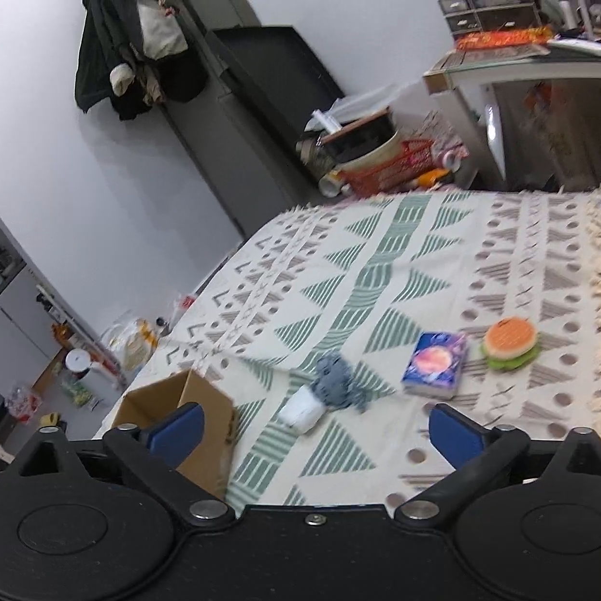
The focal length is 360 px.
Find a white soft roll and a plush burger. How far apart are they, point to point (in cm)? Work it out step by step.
White soft roll: at (303, 413), depth ≈ 36.2 cm
Plush burger: at (510, 343), depth ≈ 30.3 cm
Difference in the image plane ≈ 20.9 cm
Depth difference = 36.2 - 30.3 = 5.9 cm
Distance = √(difference in the image plane² + depth difference²) = √(20.9² + 5.9²) = 21.7 cm
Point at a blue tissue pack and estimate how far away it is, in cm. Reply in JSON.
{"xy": [436, 365], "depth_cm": 32.9}
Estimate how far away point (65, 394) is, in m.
1.75
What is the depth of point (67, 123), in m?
1.07
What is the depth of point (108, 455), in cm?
7.4
